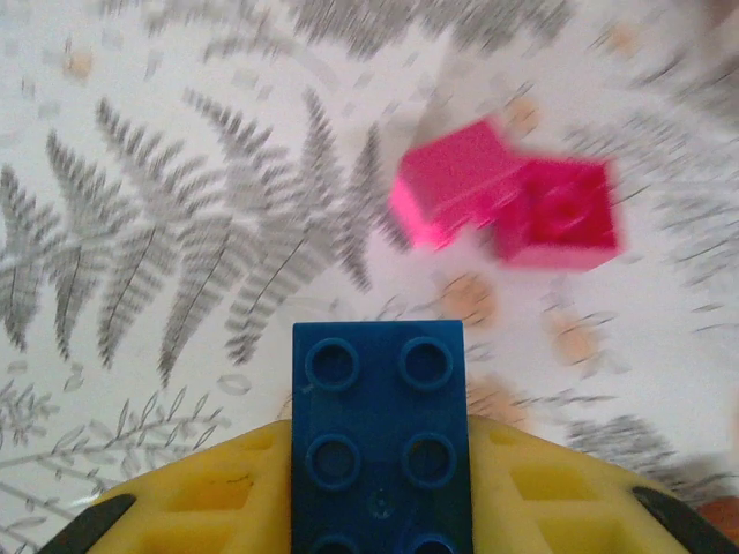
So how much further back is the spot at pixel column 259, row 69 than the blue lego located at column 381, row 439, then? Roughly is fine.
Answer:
9 cm
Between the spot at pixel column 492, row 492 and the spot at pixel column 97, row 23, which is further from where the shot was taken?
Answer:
the spot at pixel column 97, row 23
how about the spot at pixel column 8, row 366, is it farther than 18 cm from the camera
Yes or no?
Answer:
no
